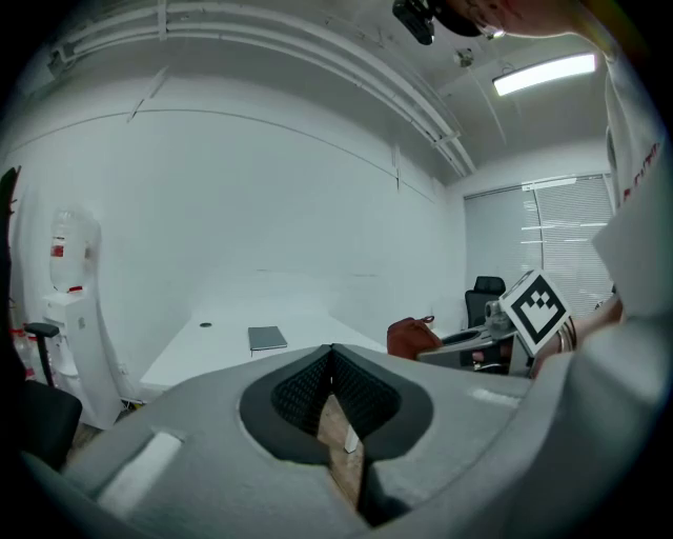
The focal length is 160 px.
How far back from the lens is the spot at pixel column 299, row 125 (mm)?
Depth: 1029 mm.
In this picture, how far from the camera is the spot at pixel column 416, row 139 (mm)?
About 1957 mm from the camera.
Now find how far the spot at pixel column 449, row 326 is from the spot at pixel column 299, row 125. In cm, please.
Somewhere around 295.2 cm.
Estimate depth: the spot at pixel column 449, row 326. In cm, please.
It's 192.2 cm away.
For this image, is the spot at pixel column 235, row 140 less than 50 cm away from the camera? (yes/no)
No
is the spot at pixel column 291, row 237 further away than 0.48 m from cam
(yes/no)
Yes
